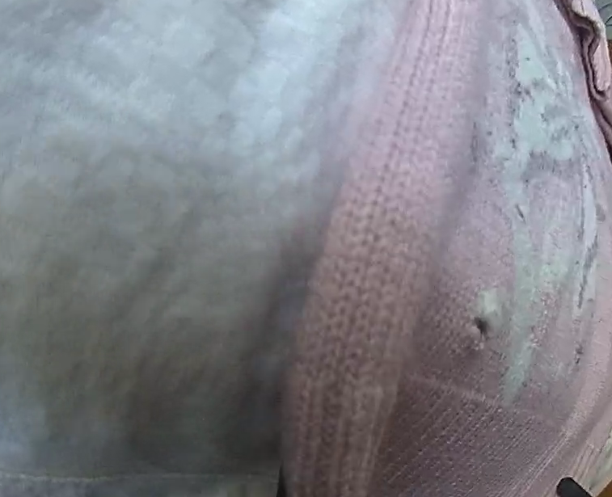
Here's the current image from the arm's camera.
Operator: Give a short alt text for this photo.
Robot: Close-up of pink knitwear beside pale fabric
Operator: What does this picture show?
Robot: It shows a close-up of a pink knitted garment with a ribbed edge and pale green markings, next to a whitish-grey fabric.
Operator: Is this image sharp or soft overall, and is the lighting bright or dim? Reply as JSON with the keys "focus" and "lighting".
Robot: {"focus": "soft", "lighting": "dim"}
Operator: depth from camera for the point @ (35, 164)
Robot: I'd estimate 2.2 inches.
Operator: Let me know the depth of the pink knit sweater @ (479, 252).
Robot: 4.8 inches.
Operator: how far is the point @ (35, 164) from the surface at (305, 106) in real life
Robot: approx 1.8 inches
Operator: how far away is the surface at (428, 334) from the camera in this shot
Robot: 4.5 inches.
